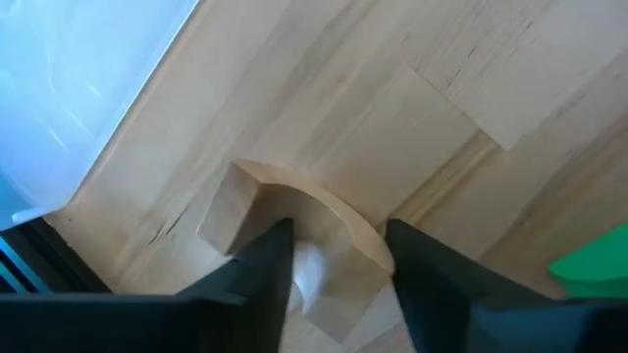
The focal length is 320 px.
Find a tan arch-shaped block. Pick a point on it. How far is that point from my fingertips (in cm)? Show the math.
Where the fingertips would meet: pixel (345, 235), depth ≈ 11.0 cm
Tan arch-shaped block: pixel (265, 194), depth ≈ 9.5 cm
Ahead = object depth - fingertip depth = 9.5 - 11.0 = -1.5 cm
Right of the fingertips ≈ -2.5 cm
Down from the fingertips ≈ -1.5 cm
Total distance = √(ahead² + right² + down²) = √((-1.5)² + (-2.5)² + (-1.5)²) = 3.3 cm
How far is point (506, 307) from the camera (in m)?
0.05
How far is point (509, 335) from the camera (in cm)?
4.8
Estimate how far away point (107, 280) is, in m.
0.17
